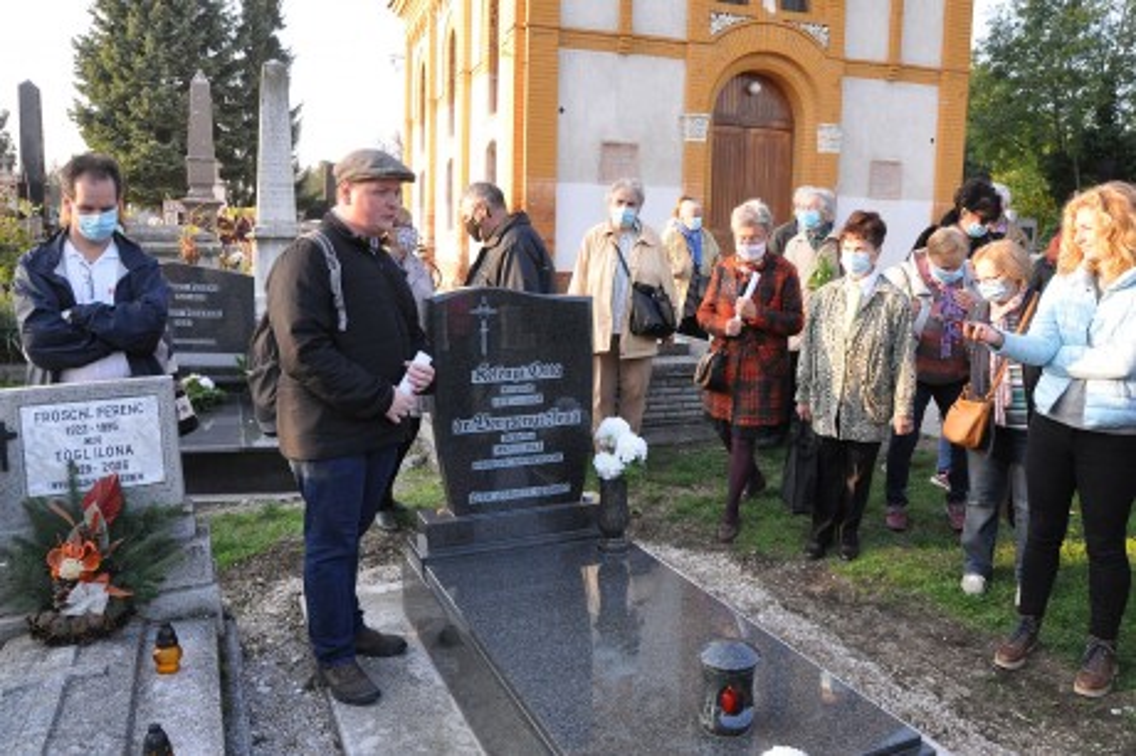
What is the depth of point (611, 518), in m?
4.496
